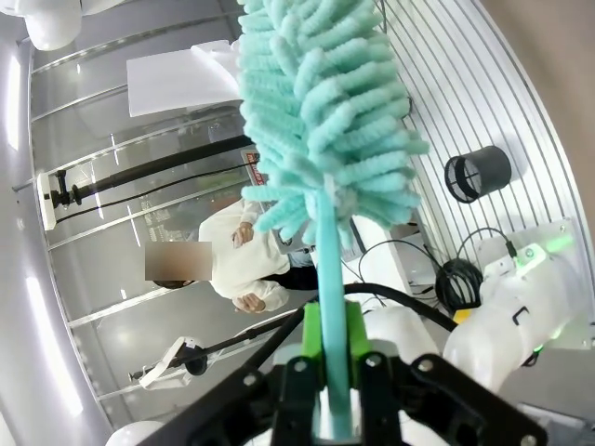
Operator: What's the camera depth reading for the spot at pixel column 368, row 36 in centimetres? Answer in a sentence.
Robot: The camera is separated from the spot at pixel column 368, row 36 by 13.0 centimetres.
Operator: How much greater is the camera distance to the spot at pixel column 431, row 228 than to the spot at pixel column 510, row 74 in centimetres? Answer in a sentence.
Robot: The difference in camera distance, the spot at pixel column 431, row 228 minus the spot at pixel column 510, row 74, is 31.0 centimetres.
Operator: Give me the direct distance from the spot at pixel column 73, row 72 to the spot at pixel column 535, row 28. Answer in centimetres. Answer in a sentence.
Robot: Going straight from the spot at pixel column 73, row 72 to the spot at pixel column 535, row 28 covers 374.0 centimetres.
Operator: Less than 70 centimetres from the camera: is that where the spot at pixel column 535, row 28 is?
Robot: Yes.
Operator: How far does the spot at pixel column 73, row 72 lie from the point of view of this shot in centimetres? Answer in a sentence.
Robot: From the viewpoint of this photo, the spot at pixel column 73, row 72 is 268.6 centimetres away.
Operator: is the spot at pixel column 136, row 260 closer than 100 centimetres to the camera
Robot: No.
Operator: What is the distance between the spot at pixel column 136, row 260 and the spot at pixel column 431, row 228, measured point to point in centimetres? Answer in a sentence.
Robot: The 3D distance between the spot at pixel column 136, row 260 and the spot at pixel column 431, row 228 comes to 258.1 centimetres.
